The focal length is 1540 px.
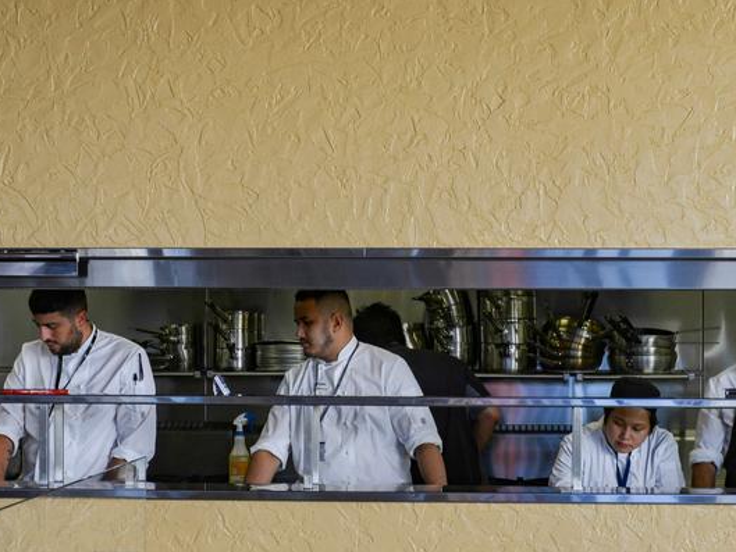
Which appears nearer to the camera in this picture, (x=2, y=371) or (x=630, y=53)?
(x=630, y=53)

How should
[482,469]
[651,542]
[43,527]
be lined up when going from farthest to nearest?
[482,469], [651,542], [43,527]

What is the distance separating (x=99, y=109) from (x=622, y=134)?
1.29 m

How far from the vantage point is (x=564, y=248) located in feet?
12.3

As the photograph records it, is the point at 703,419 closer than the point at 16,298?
Yes

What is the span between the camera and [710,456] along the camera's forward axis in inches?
163

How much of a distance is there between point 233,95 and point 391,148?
0.42m

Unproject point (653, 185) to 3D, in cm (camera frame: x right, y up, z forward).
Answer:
(69, 22, 372)

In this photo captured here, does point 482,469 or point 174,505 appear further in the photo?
point 482,469

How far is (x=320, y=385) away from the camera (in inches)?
168

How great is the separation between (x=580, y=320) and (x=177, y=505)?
2108 mm

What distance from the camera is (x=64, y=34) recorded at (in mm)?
3863

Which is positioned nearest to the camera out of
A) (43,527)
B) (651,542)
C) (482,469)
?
(43,527)

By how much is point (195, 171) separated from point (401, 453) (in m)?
0.93

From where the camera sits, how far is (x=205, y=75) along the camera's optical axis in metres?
3.83

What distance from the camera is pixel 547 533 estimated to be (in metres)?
3.69

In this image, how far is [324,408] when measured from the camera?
389 centimetres

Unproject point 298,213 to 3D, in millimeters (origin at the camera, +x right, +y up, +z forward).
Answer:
(-170, 154, 3803)

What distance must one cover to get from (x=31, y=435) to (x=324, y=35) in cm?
130

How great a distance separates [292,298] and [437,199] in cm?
218

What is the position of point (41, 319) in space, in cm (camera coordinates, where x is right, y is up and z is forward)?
(-90, -12, 430)

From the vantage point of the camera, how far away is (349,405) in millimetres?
3612

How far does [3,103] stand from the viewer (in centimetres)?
388
